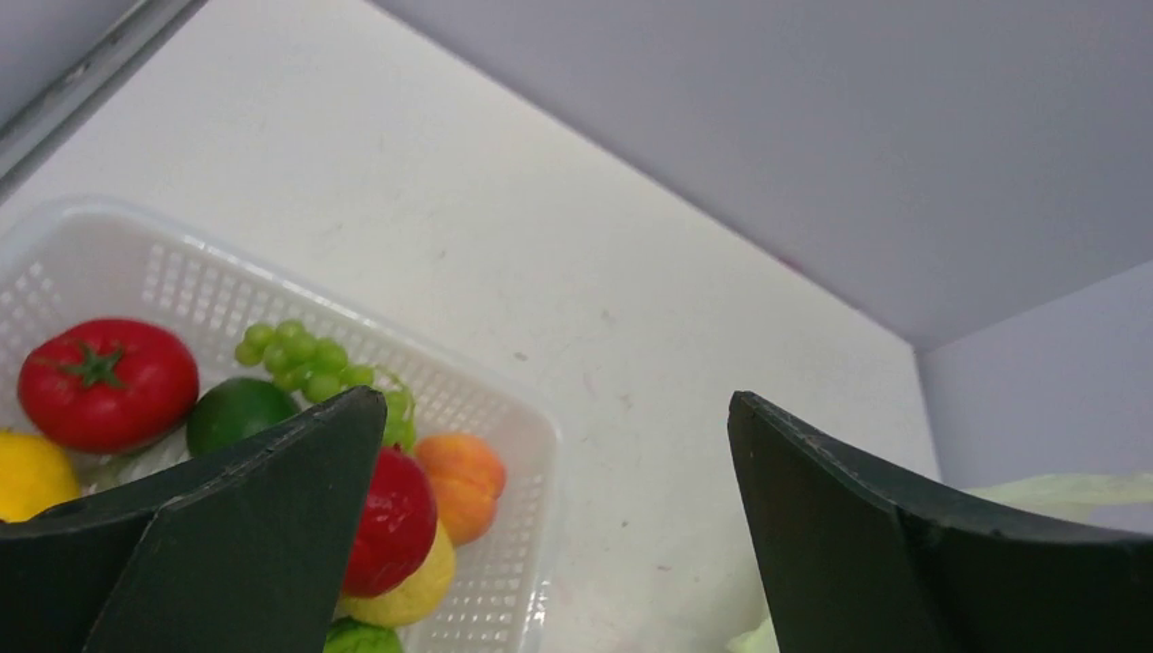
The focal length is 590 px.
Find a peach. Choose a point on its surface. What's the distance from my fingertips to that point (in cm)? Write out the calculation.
Where the fingertips would meet: pixel (552, 401), depth ~ 14.9 cm
Peach: pixel (462, 483), depth ~ 40.1 cm
Ahead = object depth - fingertip depth = 40.1 - 14.9 = 25.2 cm
Right of the fingertips ~ -7.0 cm
Down from the fingertips ~ 8.5 cm
Distance = sqrt(ahead**2 + right**2 + down**2) = sqrt(25.2**2 + (-7.0)**2 + 8.5**2) = 27.5 cm
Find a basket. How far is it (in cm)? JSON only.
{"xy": [544, 436], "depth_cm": 43.0}
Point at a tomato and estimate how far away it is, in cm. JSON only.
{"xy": [106, 382], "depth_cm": 31.7}
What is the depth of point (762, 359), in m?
0.780
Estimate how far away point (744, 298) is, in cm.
81.8
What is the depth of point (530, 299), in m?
0.613
